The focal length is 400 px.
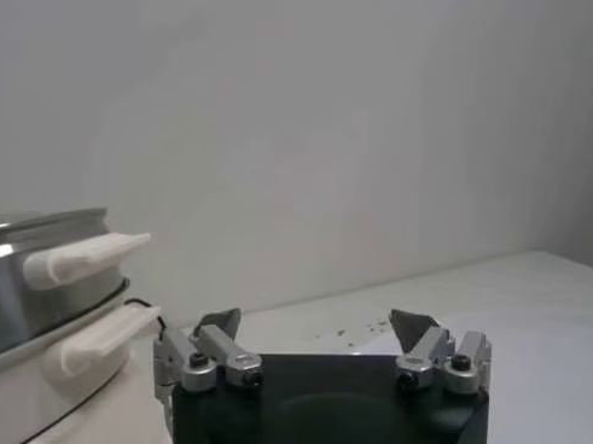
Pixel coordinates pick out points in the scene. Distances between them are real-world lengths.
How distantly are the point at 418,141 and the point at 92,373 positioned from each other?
52.0cm

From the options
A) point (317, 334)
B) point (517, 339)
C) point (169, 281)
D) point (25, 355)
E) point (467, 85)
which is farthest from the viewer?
point (169, 281)

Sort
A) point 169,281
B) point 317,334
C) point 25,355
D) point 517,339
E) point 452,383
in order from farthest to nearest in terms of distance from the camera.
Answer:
point 169,281, point 317,334, point 517,339, point 25,355, point 452,383

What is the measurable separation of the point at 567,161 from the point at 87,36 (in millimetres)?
771

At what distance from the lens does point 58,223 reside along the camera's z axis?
28.2 cm

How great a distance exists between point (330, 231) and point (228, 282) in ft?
0.607

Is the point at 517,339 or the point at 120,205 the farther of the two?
the point at 120,205

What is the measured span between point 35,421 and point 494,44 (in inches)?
27.06

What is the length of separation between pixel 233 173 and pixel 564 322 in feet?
1.543

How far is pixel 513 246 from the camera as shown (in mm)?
628

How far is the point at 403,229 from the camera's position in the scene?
62.5cm

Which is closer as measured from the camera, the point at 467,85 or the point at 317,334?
the point at 317,334

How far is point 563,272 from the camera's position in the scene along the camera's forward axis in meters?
0.510

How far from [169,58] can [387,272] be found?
476 millimetres

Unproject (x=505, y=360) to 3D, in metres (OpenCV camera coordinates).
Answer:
(0.189, 0.125, 0.358)

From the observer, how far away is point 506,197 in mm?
618

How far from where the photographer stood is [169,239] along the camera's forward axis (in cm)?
65.1

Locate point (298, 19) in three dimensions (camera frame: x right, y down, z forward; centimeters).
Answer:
(0.4, -30.0, 59.6)

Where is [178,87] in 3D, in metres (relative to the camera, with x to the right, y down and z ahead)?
(-0.185, -0.210, 0.626)

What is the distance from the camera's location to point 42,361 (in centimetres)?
24.0

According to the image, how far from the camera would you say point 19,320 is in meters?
0.236

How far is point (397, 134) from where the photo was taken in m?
0.608
